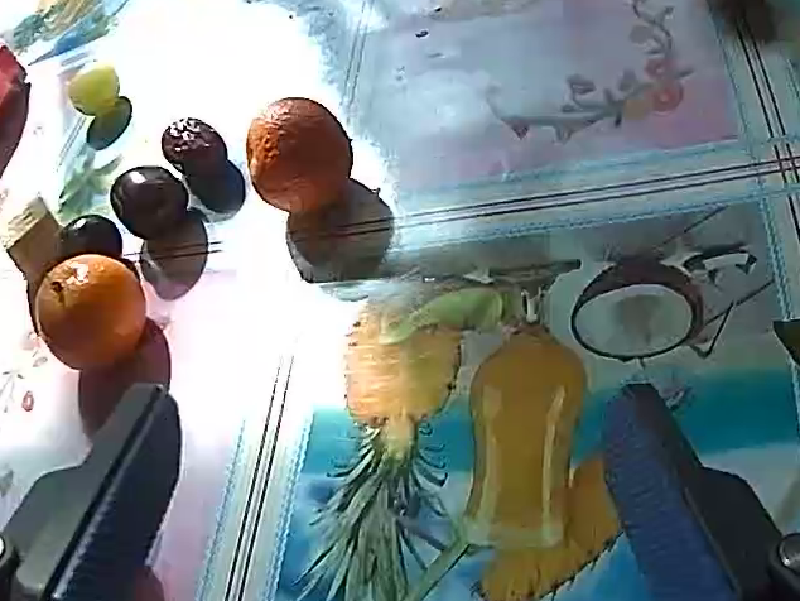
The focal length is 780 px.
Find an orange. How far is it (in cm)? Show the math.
Position in the image: (91, 296)
Endpoints: (76, 255), (104, 366)
Size in pixels = sqrt((104 - 76)^2 + (366 - 255)^2) = 114 px
Physical size ≈ 3.5 cm
Distance = focal length * physical size / size in pixels = 780 * 3.5 / 114 = 23.9 cm
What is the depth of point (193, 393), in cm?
21.9
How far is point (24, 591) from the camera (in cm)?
6.8
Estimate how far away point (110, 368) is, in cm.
23.7
